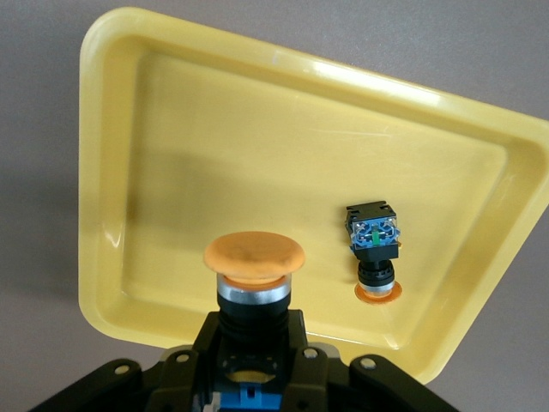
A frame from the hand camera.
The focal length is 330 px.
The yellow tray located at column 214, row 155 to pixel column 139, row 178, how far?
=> About 0.064 m.
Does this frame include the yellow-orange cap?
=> Yes.
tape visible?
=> No.
